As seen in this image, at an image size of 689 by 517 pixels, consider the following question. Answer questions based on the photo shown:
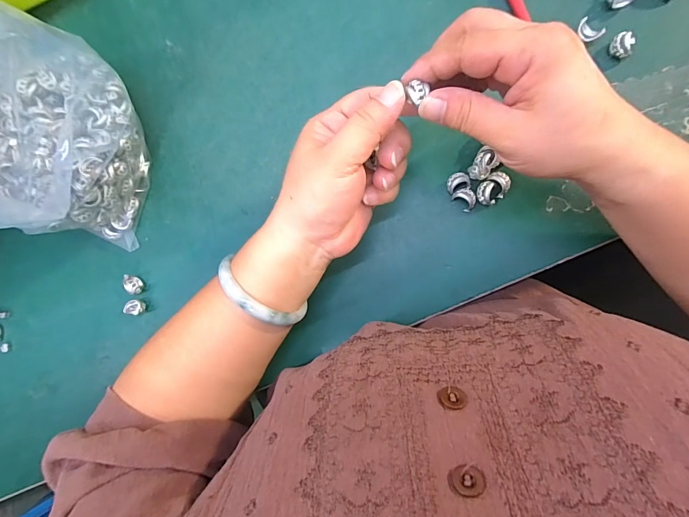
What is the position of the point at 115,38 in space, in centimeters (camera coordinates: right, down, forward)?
(-21.5, -20.7, 34.5)

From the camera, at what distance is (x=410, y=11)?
299 millimetres

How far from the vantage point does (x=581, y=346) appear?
0.185 metres

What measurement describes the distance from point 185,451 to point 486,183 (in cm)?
27.7

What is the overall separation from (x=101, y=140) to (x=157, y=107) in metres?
0.078

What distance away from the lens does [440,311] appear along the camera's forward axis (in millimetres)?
295

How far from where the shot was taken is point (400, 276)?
30.1cm

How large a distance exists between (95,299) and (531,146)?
378 mm

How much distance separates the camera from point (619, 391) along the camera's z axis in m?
0.161

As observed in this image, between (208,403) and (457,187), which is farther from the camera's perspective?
(457,187)

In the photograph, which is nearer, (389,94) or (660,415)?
(660,415)

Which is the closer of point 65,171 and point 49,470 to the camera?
point 49,470

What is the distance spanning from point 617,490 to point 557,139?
15.3cm

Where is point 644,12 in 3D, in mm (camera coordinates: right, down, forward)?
(220, -180, 268)

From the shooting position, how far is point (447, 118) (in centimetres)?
20.5

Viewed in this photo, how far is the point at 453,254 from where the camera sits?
29.3 centimetres

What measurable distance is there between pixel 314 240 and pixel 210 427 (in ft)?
0.475

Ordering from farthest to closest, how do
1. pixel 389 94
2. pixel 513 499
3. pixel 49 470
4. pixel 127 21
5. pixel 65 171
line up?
pixel 127 21 > pixel 65 171 > pixel 49 470 > pixel 389 94 > pixel 513 499

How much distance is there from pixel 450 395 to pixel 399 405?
26mm

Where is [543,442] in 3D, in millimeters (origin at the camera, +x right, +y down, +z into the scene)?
(85, 78, 157)

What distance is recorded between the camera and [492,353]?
0.197m

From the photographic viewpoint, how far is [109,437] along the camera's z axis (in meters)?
0.220

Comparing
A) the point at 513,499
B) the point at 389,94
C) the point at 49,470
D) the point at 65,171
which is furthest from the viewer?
the point at 65,171
